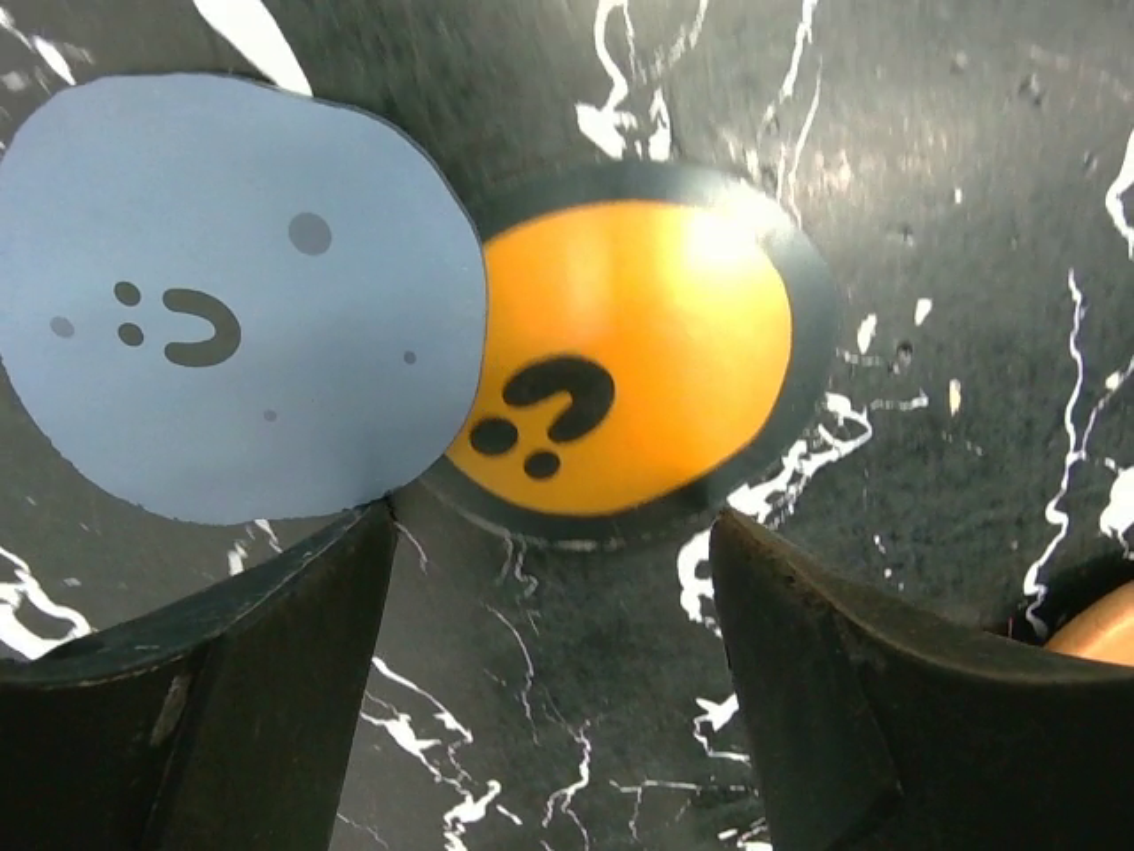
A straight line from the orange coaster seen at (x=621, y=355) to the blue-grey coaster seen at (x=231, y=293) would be 71 millimeters long.
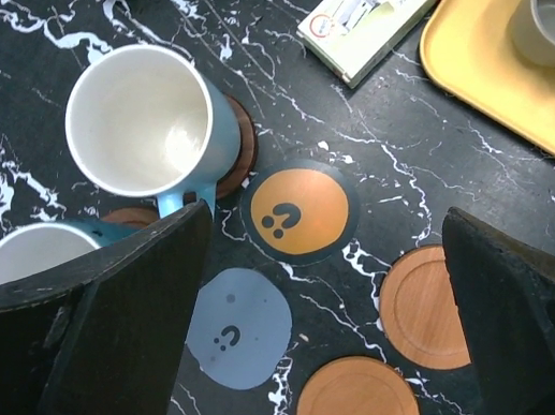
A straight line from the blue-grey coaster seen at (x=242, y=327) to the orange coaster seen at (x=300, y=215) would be 96 millimeters long.
